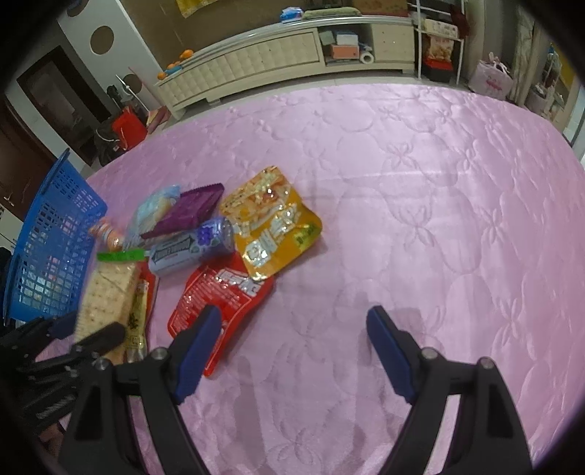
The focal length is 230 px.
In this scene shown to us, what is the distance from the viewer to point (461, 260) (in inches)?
4.88

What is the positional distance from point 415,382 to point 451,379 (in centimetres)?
1.6

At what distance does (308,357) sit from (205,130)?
12.38 inches

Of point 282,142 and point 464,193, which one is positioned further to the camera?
point 282,142

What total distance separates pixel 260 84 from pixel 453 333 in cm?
154.5

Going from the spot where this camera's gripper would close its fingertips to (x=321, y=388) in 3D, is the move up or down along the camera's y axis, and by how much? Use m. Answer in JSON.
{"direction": "down", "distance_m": 0.048}

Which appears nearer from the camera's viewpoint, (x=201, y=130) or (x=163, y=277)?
(x=163, y=277)

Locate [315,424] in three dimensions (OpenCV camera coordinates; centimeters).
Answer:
(1.4, 10.7, 10.6)

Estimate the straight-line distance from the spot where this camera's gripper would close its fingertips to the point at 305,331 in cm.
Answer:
1.8

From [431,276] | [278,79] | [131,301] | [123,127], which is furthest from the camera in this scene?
[123,127]

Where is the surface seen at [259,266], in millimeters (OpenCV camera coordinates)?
(-24, 13, 158)

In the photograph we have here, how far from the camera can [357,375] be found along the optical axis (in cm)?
11.4

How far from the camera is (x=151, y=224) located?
185mm

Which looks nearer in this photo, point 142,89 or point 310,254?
point 310,254

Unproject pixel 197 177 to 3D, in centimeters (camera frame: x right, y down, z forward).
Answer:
(-10.8, -8.1, 22.8)

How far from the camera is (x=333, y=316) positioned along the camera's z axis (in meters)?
0.134

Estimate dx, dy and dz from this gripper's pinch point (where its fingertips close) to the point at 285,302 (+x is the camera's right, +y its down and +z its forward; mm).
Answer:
(-7, -1, 16)

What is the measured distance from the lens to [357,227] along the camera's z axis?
0.156m

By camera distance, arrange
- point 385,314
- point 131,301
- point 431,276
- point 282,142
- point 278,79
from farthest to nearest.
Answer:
point 278,79 → point 282,142 → point 131,301 → point 431,276 → point 385,314

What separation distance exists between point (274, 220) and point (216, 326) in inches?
3.59

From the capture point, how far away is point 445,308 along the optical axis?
4.55 inches

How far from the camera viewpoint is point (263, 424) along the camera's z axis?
11.1 centimetres

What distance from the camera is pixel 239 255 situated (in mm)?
166

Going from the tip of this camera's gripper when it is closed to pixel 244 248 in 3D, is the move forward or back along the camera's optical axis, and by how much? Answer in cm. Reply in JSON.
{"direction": "forward", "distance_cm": 3.9}

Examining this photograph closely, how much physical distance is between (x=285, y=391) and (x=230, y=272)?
0.305 ft

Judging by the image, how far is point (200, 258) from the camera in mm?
162

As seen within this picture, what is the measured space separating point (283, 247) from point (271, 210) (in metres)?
0.034
